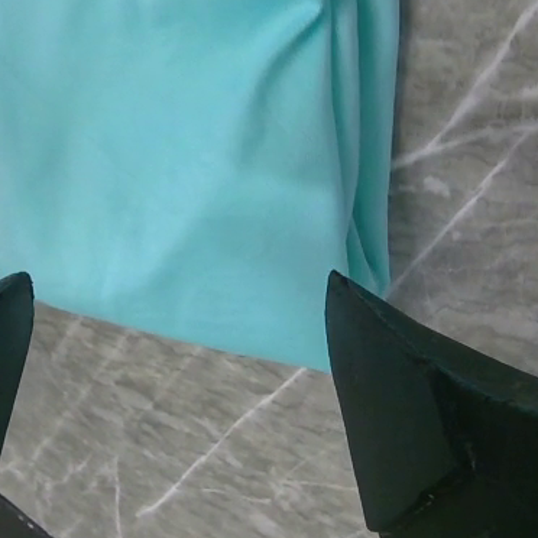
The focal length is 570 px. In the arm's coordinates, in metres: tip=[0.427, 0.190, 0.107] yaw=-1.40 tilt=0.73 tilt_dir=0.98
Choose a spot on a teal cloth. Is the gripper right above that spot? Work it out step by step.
Teal cloth: at (145, 62)
Spot straight below the gripper: (270, 217)
Offset right in the image ≈ -0.055 m
Offset up in the image ≈ 0.046 m
Image right, in the arm's axes = (cos(yaw), sin(yaw)) = (cos(-1.40), sin(-1.40)) = (0.170, -0.985)
Image up, in the arm's axes = (-sin(yaw), cos(yaw)) = (0.985, 0.170)
Move = offset right * image right + offset up * image up = -0.055 * (0.170, -0.985) + 0.046 * (0.985, 0.170) = (0.036, 0.062) m
New position = tip + move = (0.427, 0.190) + (0.036, 0.062) = (0.463, 0.252) m
Distance to move = sqrt(0.036^2 + 0.062^2) = 0.072 m
Lined up (within 0.02 m)? 0.072 >= 0.02, so no
